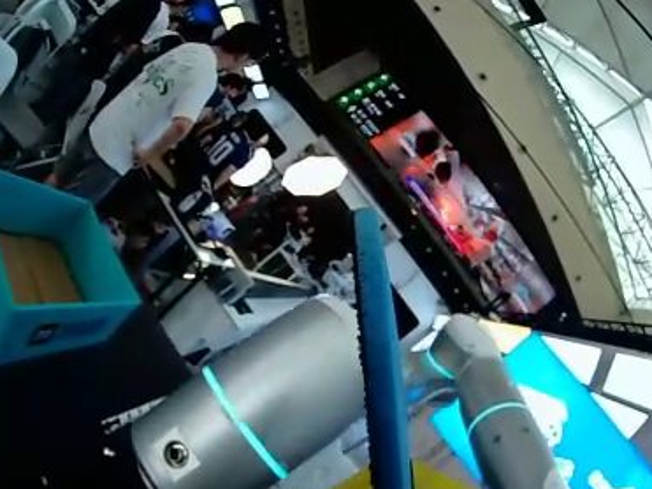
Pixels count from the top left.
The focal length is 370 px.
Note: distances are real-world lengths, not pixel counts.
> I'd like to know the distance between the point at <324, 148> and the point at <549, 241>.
approx 4.256m
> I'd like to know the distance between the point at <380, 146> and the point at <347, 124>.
approx 0.744m
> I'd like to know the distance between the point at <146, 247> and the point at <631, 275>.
approx 6.188m
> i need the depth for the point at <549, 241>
It's roughly 5.590m from the lens.
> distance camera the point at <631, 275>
4.237m, roughly.
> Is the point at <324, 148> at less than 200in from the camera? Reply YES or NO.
NO
